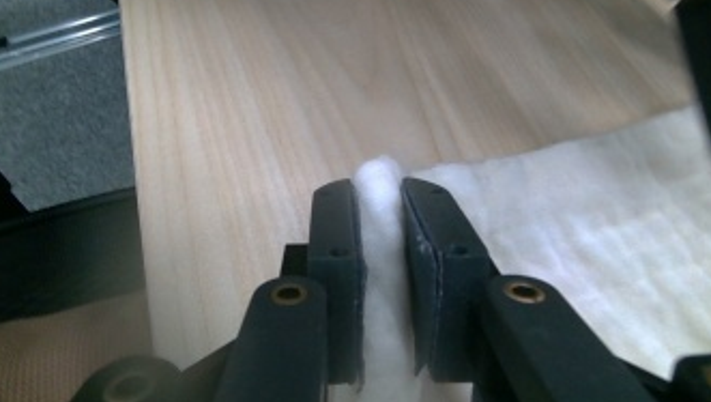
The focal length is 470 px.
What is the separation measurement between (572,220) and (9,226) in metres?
0.32

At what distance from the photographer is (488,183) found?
121mm

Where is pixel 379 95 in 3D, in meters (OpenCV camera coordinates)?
(0.007, -0.031, 0.137)

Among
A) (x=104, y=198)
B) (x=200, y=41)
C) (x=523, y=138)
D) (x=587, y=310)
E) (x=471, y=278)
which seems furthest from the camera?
(x=104, y=198)

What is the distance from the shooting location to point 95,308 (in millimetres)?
229

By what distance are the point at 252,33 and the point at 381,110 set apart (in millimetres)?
53

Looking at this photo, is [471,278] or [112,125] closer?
[471,278]

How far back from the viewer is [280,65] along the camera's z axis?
14.3 centimetres

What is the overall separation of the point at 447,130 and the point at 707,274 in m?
0.07

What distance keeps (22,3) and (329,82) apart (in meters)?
1.33

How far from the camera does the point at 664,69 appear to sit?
0.452 feet

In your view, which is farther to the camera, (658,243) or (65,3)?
(65,3)

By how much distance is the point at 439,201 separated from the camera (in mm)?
90

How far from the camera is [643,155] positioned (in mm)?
123

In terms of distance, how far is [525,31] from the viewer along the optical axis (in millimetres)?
146

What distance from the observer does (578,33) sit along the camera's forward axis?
0.475ft

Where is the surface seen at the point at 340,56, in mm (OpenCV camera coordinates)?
(-5, -45, 144)
